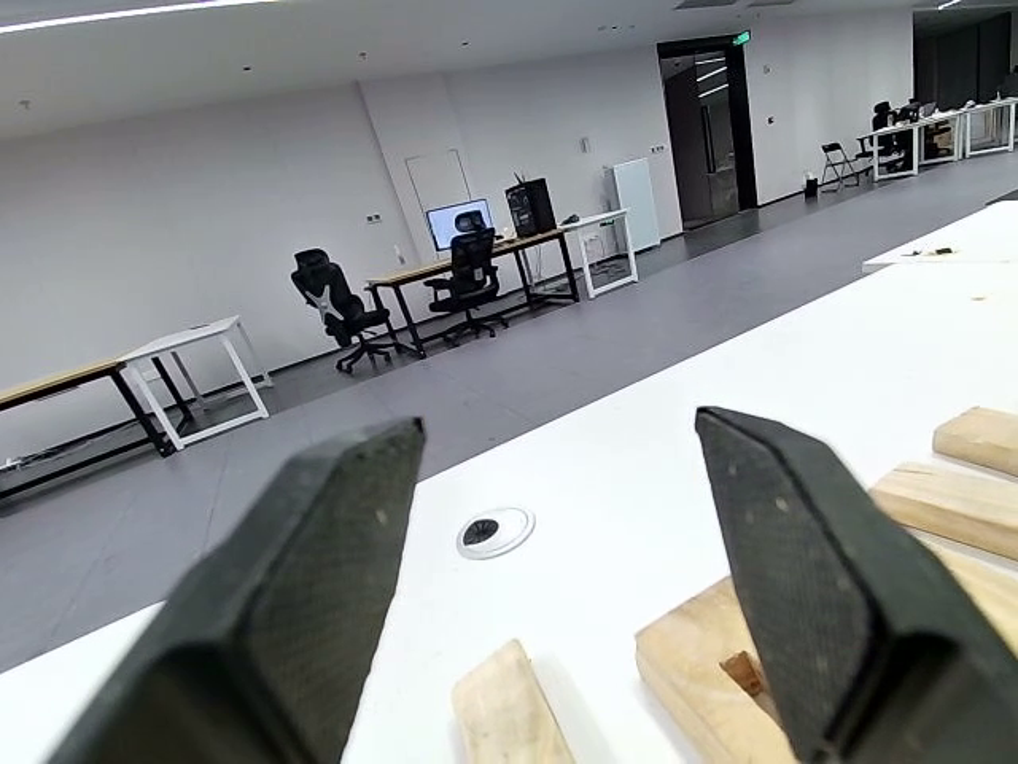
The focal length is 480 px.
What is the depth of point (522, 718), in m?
0.22
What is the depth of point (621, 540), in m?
0.32
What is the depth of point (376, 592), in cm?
7.7
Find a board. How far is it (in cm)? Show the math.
Location: (503, 712)
Opposite edges: (463, 737), (546, 700)
Size in pixels = sqrt((546 - 463)^2 + (737 - 700)^2) = 91 px
Physical size: about 4.0 cm
Distance from the camera = focal length * physical size / size in pixels = 480 * 4.0 / 91 = 21.1 cm
